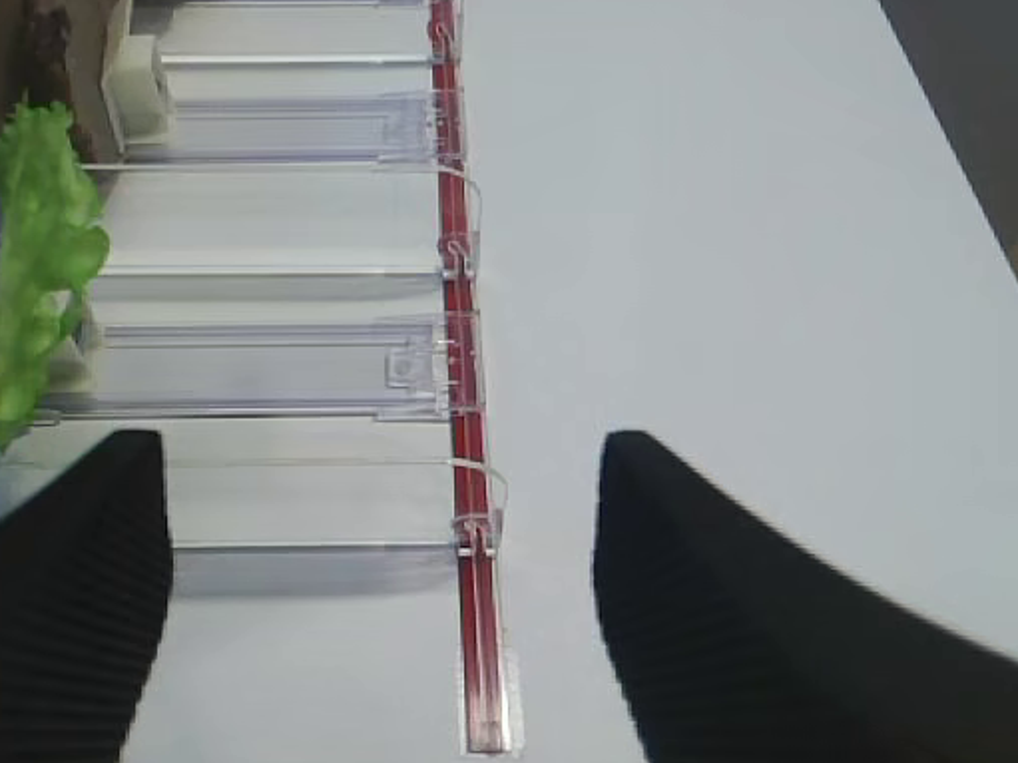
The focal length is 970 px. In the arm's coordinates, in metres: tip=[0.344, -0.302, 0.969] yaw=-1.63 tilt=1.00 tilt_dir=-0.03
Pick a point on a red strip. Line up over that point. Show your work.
Red strip: pixel (479, 598)
Spot straight below the gripper: (417, 746)
Offset right in the picture ≈ 0.019 m
Offset up in the picture ≈ 0.039 m
Picture right, in the arm's axes = (cos(yaw), sin(yaw)) = (cos(-1.63), sin(-1.63)) = (-0.059, -0.998)
Picture up, in the arm's axes = (-sin(yaw), cos(yaw)) = (0.998, -0.059)
Move = offset right × picture right + offset up × picture up = 0.019 × (-0.059, -0.998) + 0.039 × (0.998, -0.059) = (0.038, -0.021) m
Goal = tip + move = (0.344, -0.302) + (0.038, -0.021) = (0.382, -0.323) m
Distance to move = √(0.038² + (-0.021)²) = 0.043 m
Lined up already (within 0.02 m)? 0.043 ≥ 0.02, so no
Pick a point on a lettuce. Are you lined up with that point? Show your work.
Lettuce: pixel (54, 248)
Spot straight below the gripper: (417, 746)
Offset right in the picture ≈ -0.088 m
Offset up in the picture ≈ 0.100 m
Picture right, in the arm's axes = (cos(yaw), sin(yaw)) = (cos(-1.63), sin(-1.63)) = (-0.059, -0.998)
Picture up, in the arm's axes = (-sin(yaw), cos(yaw)) = (0.998, -0.059)
Move = offset right × picture right + offset up × picture up = -0.088 × (-0.059, -0.998) + 0.100 × (0.998, -0.059) = (0.105, 0.082) m
Goal = tip + move = (0.344, -0.302) + (0.105, 0.082) = (0.449, -0.220) m
Distance to move = √(0.105² + 0.082²) = 0.133 m
Lined up (within 0.02 m)? 0.133 ≥ 0.02, so no
